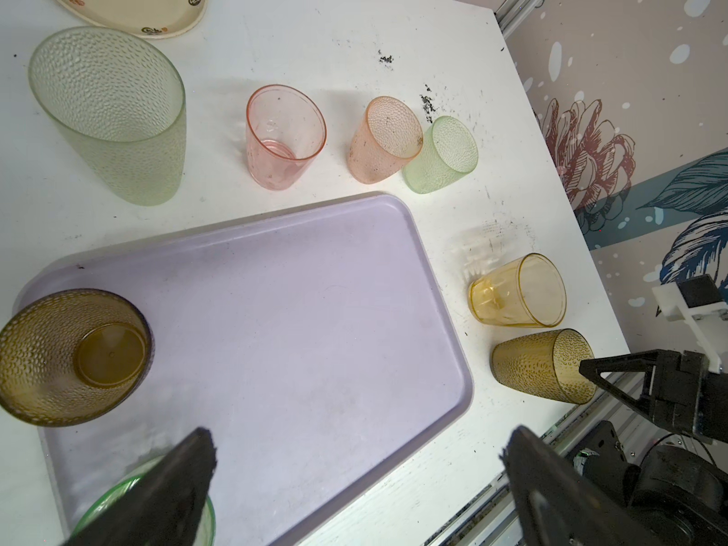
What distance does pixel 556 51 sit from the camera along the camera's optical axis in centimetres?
62.0

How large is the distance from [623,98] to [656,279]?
31.3 cm

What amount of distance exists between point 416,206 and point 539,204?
279 mm

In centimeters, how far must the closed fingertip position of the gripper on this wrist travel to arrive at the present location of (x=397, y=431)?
27.1

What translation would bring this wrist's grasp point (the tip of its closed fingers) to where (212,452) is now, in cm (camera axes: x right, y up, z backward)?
(-4.7, -0.5, -0.2)

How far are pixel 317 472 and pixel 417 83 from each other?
0.515 m

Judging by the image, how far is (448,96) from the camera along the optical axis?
51.4 cm

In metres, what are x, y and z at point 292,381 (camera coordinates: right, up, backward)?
(-0.070, -0.100, -0.303)

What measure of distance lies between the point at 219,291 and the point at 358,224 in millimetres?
172

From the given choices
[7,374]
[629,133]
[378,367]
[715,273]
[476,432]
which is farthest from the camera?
[629,133]

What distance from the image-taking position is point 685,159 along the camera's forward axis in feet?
1.640

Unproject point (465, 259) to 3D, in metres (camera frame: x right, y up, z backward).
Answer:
(0.148, 0.019, -0.448)

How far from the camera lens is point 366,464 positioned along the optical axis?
0.317 metres

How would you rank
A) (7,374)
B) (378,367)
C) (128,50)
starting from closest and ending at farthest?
(7,374) < (128,50) < (378,367)

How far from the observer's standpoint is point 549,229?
0.556m

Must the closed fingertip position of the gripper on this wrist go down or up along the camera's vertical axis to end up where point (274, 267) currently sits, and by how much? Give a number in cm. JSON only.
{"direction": "up", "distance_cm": 5.4}

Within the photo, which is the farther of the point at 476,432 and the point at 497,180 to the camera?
the point at 497,180

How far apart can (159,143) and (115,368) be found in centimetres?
16.9

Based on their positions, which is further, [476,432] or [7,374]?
[476,432]

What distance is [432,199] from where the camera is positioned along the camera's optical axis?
44.5cm

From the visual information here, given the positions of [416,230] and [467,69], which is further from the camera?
[467,69]

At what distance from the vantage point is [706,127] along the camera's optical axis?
0.471m

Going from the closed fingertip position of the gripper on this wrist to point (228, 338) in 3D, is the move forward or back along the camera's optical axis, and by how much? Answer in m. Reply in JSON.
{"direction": "forward", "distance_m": 0.189}

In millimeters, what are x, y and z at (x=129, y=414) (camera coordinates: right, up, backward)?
(-186, -105, -242)

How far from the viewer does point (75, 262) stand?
9.74 inches

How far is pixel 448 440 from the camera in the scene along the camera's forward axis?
1.213ft

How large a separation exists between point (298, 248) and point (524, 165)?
462 millimetres
